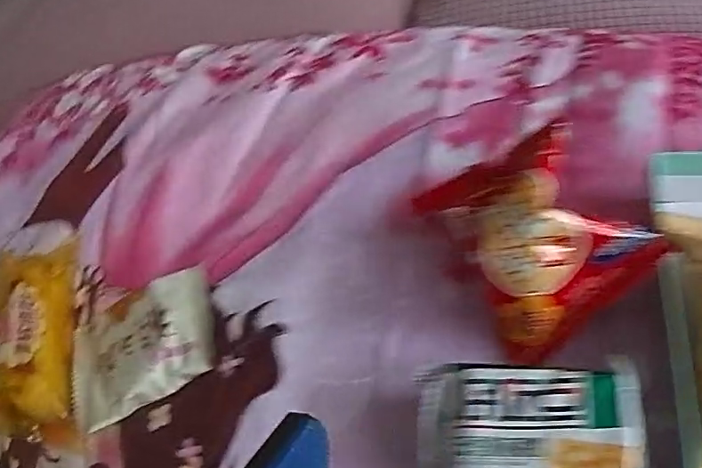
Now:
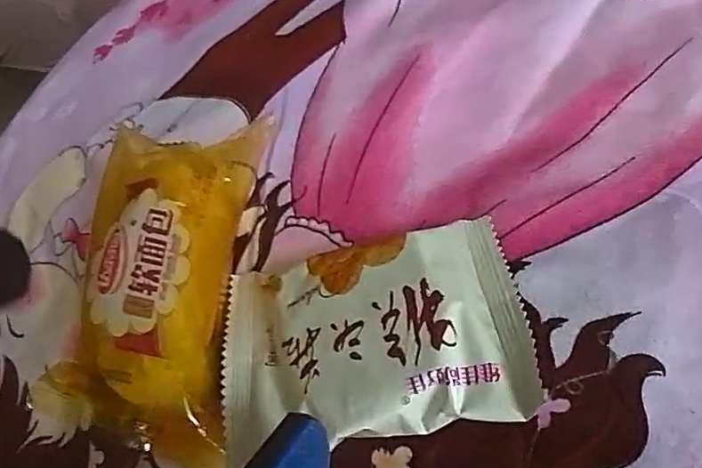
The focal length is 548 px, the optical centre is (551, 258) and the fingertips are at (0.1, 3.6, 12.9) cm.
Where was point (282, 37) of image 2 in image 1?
[89, 172]
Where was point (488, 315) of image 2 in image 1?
[192, 316]
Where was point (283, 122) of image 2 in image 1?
[93, 229]
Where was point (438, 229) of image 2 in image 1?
[172, 274]
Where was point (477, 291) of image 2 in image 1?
[187, 304]
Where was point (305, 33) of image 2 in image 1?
[102, 166]
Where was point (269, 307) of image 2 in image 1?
[92, 341]
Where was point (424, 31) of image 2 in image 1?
[169, 149]
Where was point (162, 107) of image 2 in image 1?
[24, 234]
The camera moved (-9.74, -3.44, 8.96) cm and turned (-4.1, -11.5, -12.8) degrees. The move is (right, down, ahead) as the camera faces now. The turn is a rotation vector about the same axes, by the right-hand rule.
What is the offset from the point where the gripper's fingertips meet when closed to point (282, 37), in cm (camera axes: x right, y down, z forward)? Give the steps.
Match in image 1: (89, 172)
Lens distortion: too large to triangulate
Estimated depth ≈ 21.1 cm
Right of the camera ≈ -12.1 cm
Down from the camera ≈ -9.9 cm
Offset = (right, down, depth) - fingertips = (-12.1, -9.9, 21.1) - (0.1, 3.6, 12.9) = (-12.2, -13.5, 8.2) cm
Is that point where the fingertips would close? no
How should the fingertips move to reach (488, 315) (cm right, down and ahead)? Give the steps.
Match in image 1: (192, 316)
Lens distortion: too large to triangulate
Estimated depth ≈ 13.5 cm
Right of the camera = (x - centre x) × depth / focal length = (488 - 551) × 13.5 / 548 = -1.6 cm
Down from the camera = (y - centre y) × depth / focal length = (315 - 258) × 13.5 / 548 = 1.4 cm
Offset = (right, down, depth) - fingertips = (-1.6, 1.4, 13.5) - (0.1, 3.6, 12.9) = (-1.7, -2.2, 0.6) cm
Is that point where the fingertips would close? no
